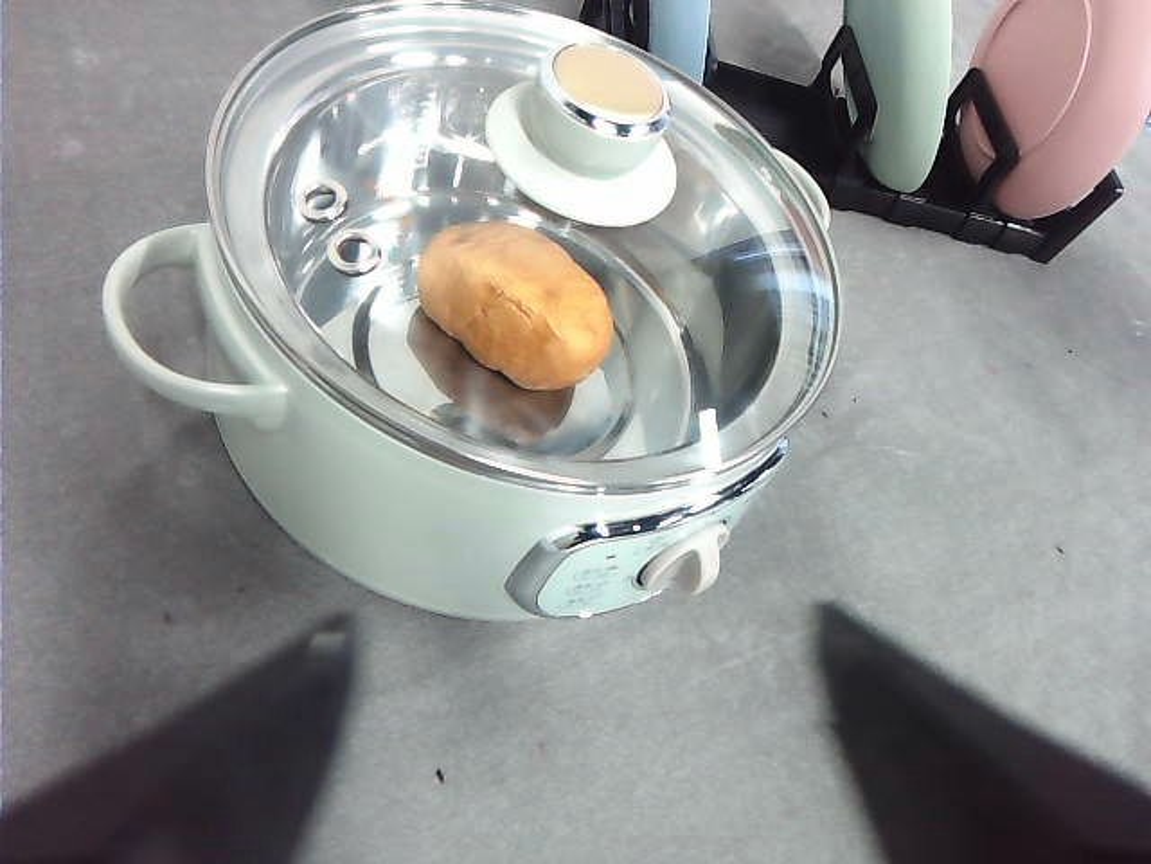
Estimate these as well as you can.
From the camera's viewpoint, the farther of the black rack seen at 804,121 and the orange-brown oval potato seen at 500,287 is the black rack.
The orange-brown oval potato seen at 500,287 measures 6.1 centimetres across.
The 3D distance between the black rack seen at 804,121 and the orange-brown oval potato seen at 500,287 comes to 42.0 centimetres.
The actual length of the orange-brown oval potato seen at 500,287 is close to 9.0 centimetres.
